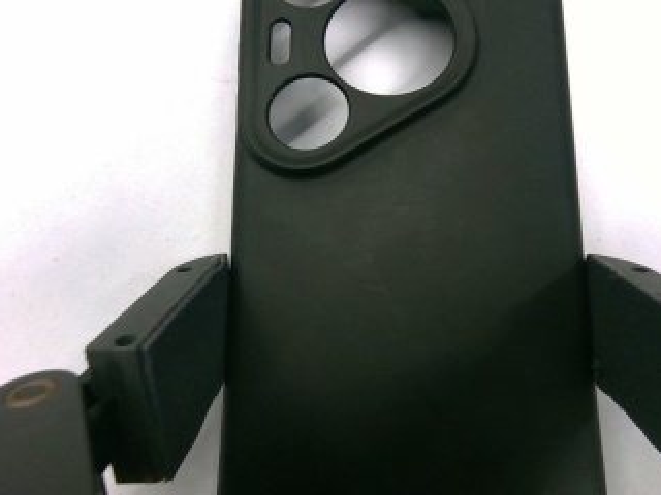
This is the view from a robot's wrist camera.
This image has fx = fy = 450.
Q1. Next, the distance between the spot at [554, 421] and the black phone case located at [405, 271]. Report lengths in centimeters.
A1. roughly 3.9 cm

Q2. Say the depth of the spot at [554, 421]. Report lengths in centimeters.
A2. roughly 8.0 cm

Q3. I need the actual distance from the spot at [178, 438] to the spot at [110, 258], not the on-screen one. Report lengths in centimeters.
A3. roughly 5.7 cm

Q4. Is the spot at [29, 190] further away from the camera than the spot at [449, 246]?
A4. yes

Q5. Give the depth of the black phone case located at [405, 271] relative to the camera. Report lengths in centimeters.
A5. roughly 8.5 cm

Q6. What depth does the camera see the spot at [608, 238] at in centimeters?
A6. roughly 10.2 cm

